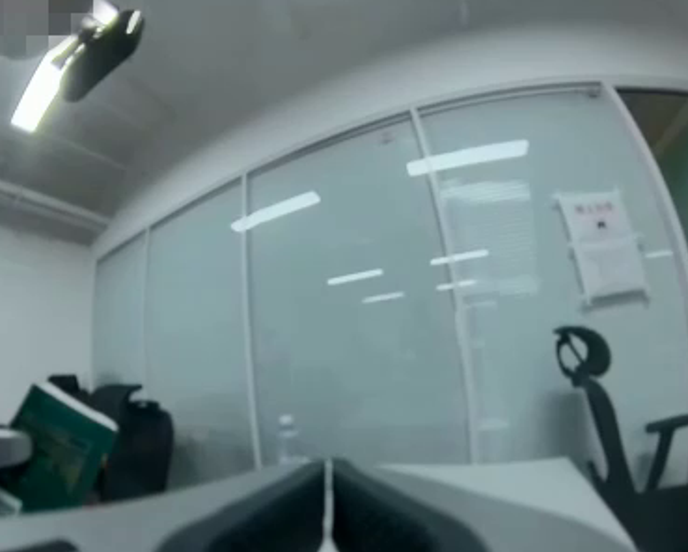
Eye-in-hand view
Say the depth of point [123, 400]. Give it in inches.
Answer: The camera is separated from point [123, 400] by 25.1 in.
Can you see whether point [295, 75] or point [506, 176] is farther from the camera?
Answer: Between point [506, 176] and point [295, 75], the one that lies farther from the camera is point [295, 75].
Which one's nearer, point [532, 107] or point [545, 444]?
Answer: Of point [545, 444] and point [532, 107], the one nearer the lens is point [545, 444].
Depth reading at point [368, 437], in inches?
Answer: The z-distance from the camera to point [368, 437] is 43.5 in.
So how far away from us is point [493, 109] in this picture, in inches?
Answer: The distance from the camera to point [493, 109] is 50.3 in.
